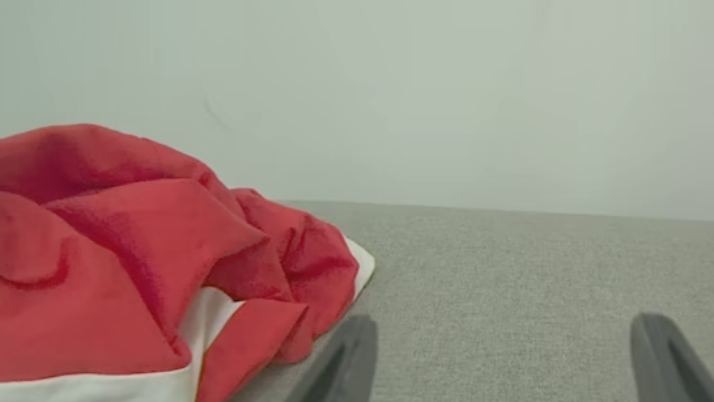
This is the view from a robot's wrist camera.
**Question:** Depth to point (188,212), please. Give it in millimetres. No need to be exact.
**Answer:** 272 mm.

**Question:** i need the depth for point (29,384)
Give it in millimetres. No need to be exact.
**Answer:** 226 mm.

**Question:** Camera distance of point (130,119)? Give it in millimetres. No need to be exact.
**Answer:** 707 mm.

**Question:** Which is closer to the camera if you compare point (451,199) and point (685,231)?
**Answer:** Point (685,231).

**Question:** How far does point (638,204) lie from the point of view of this shot? Give it in millimetres. No need to be exact.
**Answer:** 607 mm.

**Question:** Compute the norm of the vector from point (29,384) to point (638,204). Give it in millimetres. No need to be exact.
**Answer:** 549 mm.

**Question:** Give the 3D distance separating point (653,224) and point (685,231). Give it in millimetres. No need to be exact.
**Answer:** 27 mm.

**Question:** i need the depth for point (653,224)
Give it in millimetres. No need to be exact.
**Answer:** 429 mm.

